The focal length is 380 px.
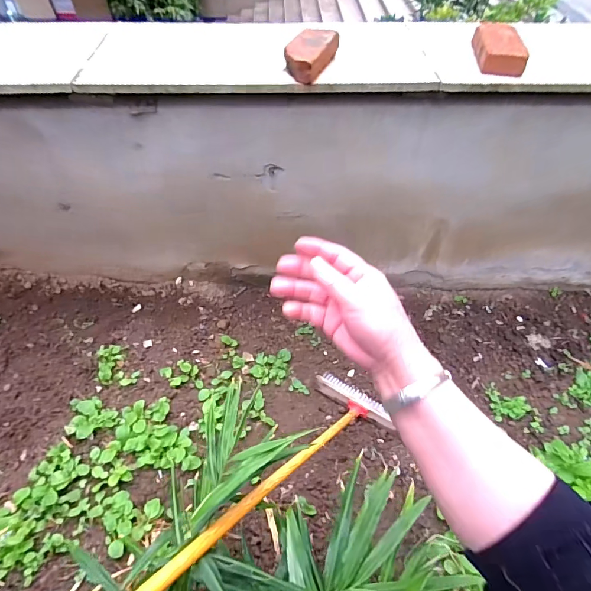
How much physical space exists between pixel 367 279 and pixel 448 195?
112.3cm

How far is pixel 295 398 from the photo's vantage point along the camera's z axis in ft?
4.662

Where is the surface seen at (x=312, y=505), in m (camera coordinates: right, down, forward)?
(0.053, 0.638, 1.164)

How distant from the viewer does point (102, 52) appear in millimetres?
1103

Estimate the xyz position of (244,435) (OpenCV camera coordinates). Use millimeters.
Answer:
(-167, 463, 1265)

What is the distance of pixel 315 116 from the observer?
1.137 meters

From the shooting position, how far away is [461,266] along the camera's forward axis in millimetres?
1627

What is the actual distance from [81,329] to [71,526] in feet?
2.196

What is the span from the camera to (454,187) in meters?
1.290

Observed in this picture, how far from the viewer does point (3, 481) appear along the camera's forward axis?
1.085 metres

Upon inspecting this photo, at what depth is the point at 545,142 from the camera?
1.198 m

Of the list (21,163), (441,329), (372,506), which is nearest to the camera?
(372,506)

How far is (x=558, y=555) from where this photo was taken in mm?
250

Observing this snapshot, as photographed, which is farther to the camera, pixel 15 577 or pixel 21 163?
pixel 21 163

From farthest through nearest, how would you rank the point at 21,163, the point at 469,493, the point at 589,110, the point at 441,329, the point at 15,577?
1. the point at 441,329
2. the point at 21,163
3. the point at 589,110
4. the point at 15,577
5. the point at 469,493

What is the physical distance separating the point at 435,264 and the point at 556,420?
2.326 feet

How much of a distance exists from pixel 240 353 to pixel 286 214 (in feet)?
1.821

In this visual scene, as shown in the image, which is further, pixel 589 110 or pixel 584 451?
pixel 584 451

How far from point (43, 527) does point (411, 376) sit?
1.188 meters

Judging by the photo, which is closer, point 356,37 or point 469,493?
point 469,493

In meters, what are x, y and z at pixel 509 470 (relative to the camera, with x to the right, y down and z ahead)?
(0.157, 0.129, 0.281)

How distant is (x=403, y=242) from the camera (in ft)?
4.894

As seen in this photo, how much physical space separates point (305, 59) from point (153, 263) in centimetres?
100.0
